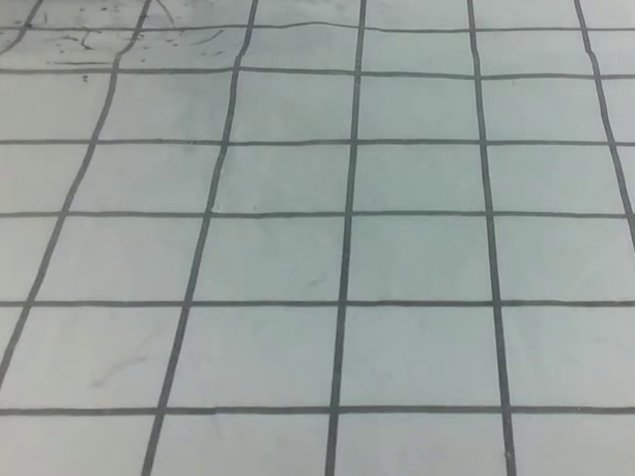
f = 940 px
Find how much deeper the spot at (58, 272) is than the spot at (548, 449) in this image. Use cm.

That's about 6 centimetres.

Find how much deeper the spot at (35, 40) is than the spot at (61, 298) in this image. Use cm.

That's about 11 centimetres.

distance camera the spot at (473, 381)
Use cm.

Roughly 27 centimetres from the viewpoint.

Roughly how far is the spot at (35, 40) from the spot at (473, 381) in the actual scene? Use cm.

Roughly 25 centimetres in a straight line.

